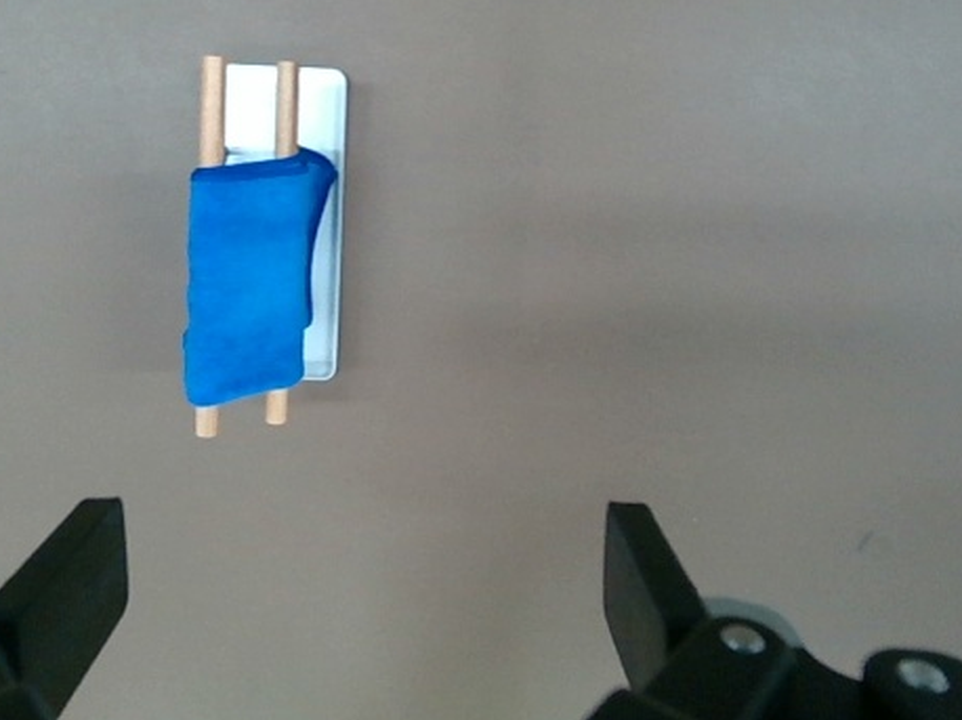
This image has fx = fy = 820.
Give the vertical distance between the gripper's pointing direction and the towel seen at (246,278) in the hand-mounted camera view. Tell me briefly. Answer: A correction of 1.1cm up.
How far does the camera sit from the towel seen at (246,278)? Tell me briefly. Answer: 50.7cm.
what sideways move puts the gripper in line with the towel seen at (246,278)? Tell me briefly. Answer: Approximately 9.6cm to the left.
